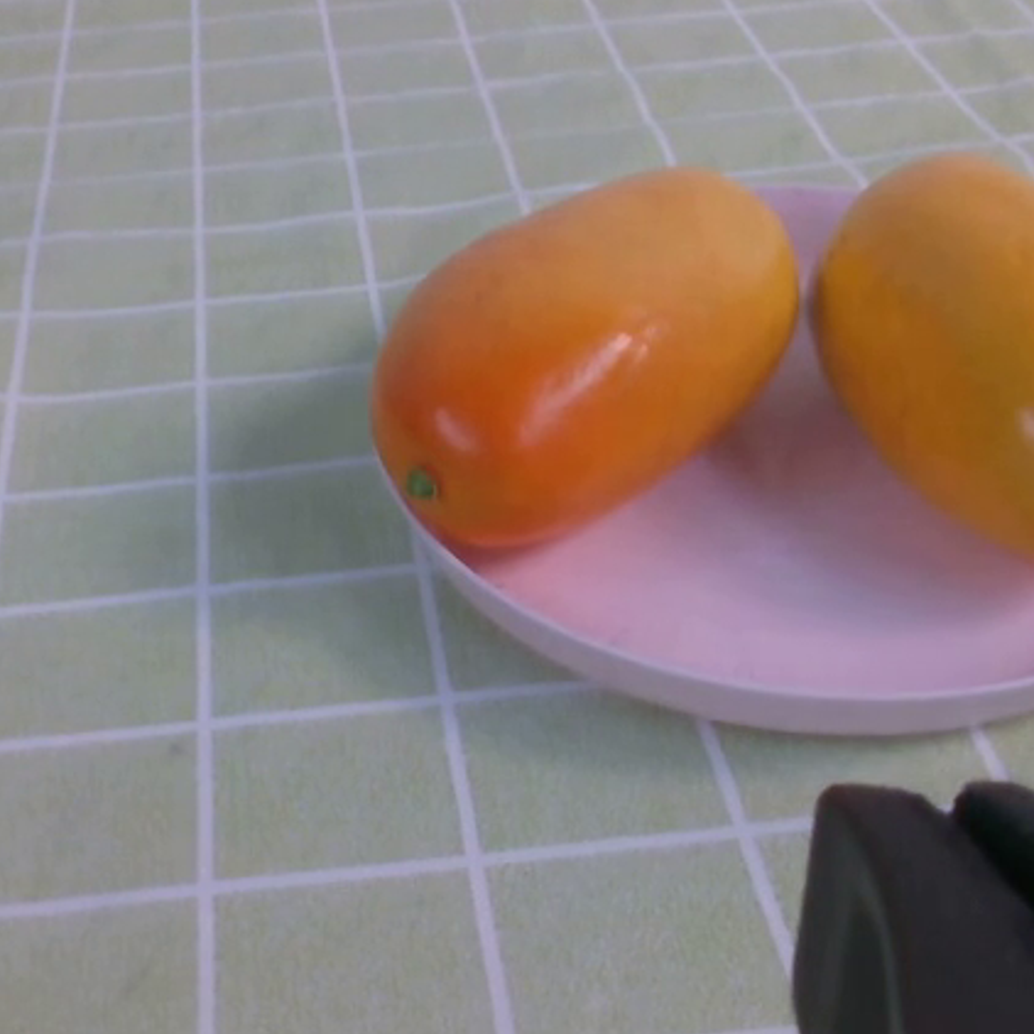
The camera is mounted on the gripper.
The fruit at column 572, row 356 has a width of 6 centimeters.
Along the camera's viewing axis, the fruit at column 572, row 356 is 29 centimeters out.
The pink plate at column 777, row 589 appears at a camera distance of 31 centimeters.
